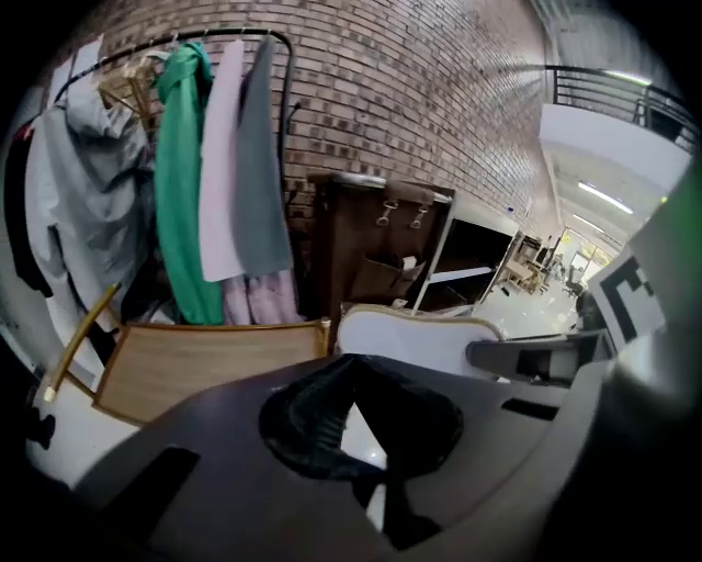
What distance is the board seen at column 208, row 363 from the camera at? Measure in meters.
0.303 m
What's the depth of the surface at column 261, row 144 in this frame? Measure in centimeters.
22.2 cm
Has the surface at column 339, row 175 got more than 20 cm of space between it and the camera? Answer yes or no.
yes
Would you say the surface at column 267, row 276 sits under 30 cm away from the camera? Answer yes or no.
no
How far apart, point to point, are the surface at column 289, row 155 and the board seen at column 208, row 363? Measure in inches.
31.0 in
